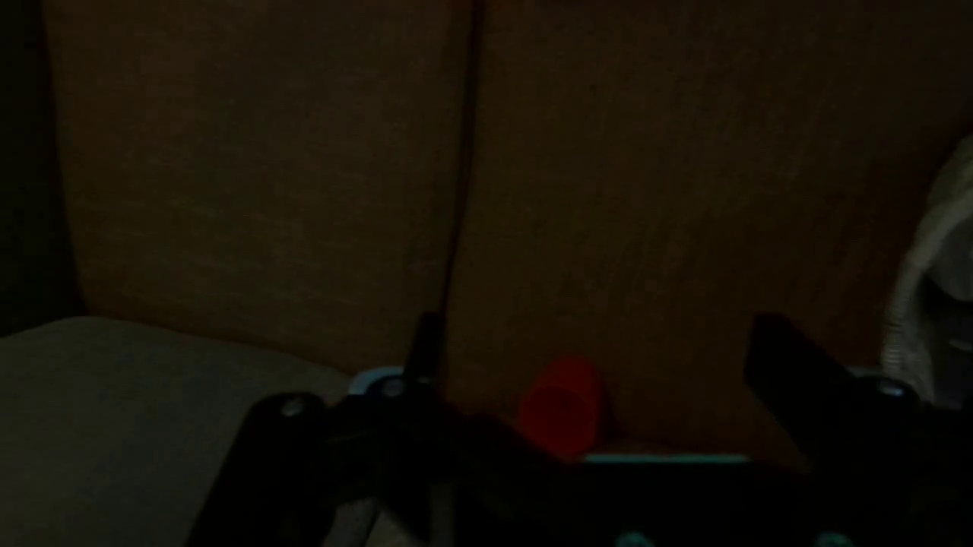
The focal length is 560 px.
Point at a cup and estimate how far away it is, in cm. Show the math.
Location: (563, 406)
Edge pixels: (534, 382), (603, 433)
Apparent span = sqrt((603 - 534)^2 + (433 - 382)^2) = 86 px
True span ≈ 8.9 cm
Distance from the camera = focal length * true span / apparent span = 560 * 8.9 / 86 = 58.0 cm
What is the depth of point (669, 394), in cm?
56.9
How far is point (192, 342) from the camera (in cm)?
71.5
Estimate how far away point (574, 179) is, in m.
0.540
